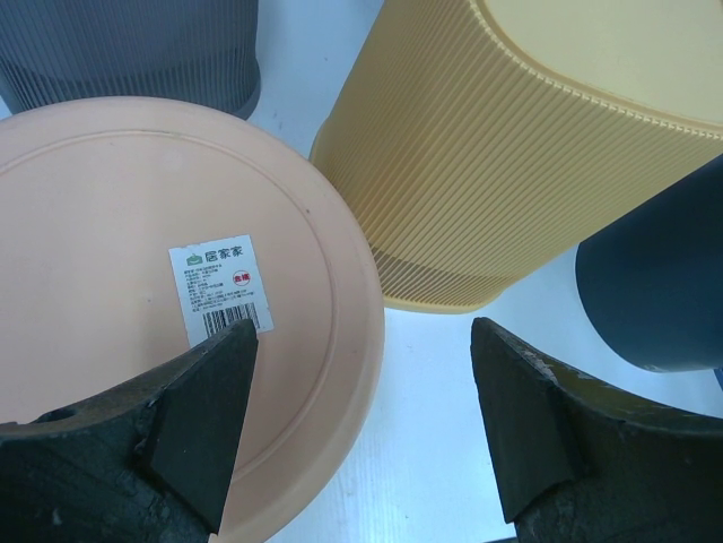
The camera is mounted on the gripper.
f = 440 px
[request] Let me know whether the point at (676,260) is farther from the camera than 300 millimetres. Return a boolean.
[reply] True
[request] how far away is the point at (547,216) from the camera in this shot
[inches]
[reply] 11.6 inches.
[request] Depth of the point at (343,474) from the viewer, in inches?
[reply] 15.7 inches.
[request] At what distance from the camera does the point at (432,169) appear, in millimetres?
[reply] 273 millimetres.
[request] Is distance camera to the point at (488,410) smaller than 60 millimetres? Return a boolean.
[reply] False
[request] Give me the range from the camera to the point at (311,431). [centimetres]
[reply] 16.9 centimetres.
